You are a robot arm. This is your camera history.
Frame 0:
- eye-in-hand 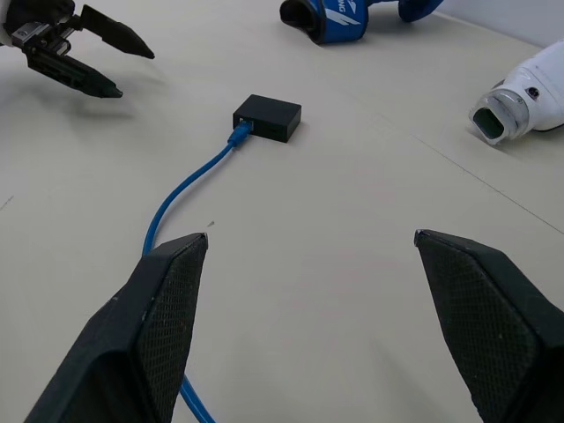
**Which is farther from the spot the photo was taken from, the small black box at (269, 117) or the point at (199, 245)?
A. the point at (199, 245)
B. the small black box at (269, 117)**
B

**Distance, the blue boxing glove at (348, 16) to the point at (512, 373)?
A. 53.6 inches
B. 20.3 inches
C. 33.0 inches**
B

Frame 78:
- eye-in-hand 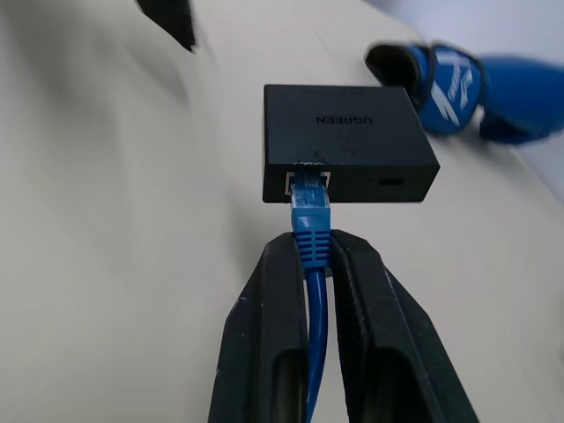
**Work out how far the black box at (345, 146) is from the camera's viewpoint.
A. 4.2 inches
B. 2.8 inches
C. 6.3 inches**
A

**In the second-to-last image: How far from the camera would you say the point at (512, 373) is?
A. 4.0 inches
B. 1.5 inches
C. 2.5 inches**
C

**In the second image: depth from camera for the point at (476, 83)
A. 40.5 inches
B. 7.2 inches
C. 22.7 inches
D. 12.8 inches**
D

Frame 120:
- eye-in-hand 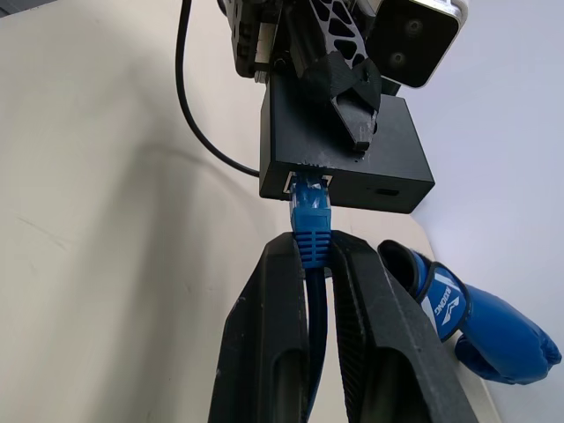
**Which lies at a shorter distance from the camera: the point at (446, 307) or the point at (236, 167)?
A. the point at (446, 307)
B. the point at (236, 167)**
B

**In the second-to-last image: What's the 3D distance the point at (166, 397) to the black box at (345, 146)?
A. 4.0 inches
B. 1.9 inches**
A

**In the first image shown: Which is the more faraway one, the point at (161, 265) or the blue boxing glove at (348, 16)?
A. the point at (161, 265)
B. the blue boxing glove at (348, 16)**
B

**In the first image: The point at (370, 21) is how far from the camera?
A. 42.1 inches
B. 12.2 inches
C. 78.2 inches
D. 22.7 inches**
D

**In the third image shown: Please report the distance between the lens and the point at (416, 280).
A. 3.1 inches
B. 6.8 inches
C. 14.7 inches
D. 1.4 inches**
C

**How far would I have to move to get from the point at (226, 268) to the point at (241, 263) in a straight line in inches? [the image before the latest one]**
0.3 inches

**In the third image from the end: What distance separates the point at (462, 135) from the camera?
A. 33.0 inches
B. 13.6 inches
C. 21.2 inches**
B

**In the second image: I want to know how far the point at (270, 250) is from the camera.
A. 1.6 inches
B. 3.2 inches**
B

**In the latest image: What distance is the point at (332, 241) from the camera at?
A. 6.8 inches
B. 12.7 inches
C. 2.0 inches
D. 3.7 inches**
D

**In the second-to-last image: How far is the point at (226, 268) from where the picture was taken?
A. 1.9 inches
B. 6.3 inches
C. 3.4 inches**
B

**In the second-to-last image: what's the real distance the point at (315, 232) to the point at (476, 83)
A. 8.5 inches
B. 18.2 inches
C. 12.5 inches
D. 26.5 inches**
C

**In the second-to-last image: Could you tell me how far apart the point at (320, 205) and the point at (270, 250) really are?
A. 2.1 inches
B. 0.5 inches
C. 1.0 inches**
C

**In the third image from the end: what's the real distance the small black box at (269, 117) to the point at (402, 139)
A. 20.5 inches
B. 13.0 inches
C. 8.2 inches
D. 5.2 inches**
D

